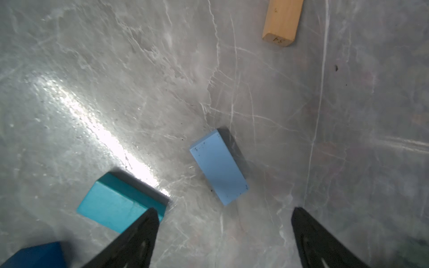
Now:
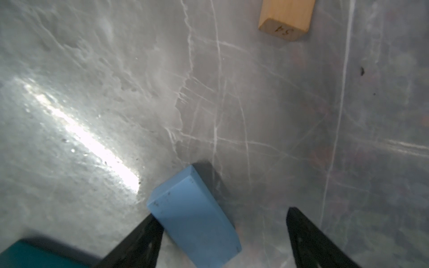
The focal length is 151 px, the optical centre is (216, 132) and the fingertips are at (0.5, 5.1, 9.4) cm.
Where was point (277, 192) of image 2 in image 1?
[275, 154]
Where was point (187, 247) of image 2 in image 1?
[213, 181]
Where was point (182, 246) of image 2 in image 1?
[210, 181]
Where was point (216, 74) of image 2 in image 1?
[234, 68]
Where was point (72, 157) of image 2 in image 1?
[142, 119]
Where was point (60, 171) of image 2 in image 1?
[135, 128]
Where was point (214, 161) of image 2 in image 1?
[231, 128]
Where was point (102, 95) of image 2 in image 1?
[163, 80]
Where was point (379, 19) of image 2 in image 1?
[348, 31]
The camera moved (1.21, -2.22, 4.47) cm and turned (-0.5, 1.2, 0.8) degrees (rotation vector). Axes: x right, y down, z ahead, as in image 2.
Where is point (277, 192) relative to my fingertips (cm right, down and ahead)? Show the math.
Match in image 1: (275, 154)
Lens distortion: small
With the camera's turn undone = (275, 154) rotated by (0.5, -1.2, -0.8) degrees = (272, 152)
Disparity in y = 152 - 192 = -40 px
Pixels from centre = 152 - 132 = 20 px
Depth = (focal length * move down - pixels from centre * move ahead) / disparity = (151 * (-2.22) - 20 * 4.47) / (-40) = (-335.22 - 89.4) / (-40) = -424.62 / (-40) = 10.6 cm
Right of the camera: about 4.3 cm
Down from the camera: about 4.0 cm
From the fingertips = (right, down, depth) - fingertips = (4.3, 4.0, 10.6) - (0.5, 5.1, 9.4) = (3.8, -1.1, 1.2) cm
Between the fingers? no
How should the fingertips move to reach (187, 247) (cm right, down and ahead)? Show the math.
Match in image 1: (213, 181)
Lens distortion: small
With the camera's turn undone = (213, 181) rotated by (0.5, -1.2, -0.8) degrees = (211, 180)
Disparity in y = 180 - 247 = -67 px
Pixels from centre = 180 - 132 = 48 px
Depth = (focal length * move down - pixels from centre * move ahead) / disparity = (151 * (-2.22) - 48 * 4.47) / (-67) = (-335.22 - 214.56) / (-67) = -549.78 / (-67) = 8.2 cm
Right of the camera: about -1.6 cm
Down from the camera: about 5.9 cm
From the fingertips = (right, down, depth) - fingertips = (-1.6, 5.9, 8.2) - (0.5, 5.1, 9.4) = (-2.1, 0.8, -1.2) cm
Between the fingers? maybe
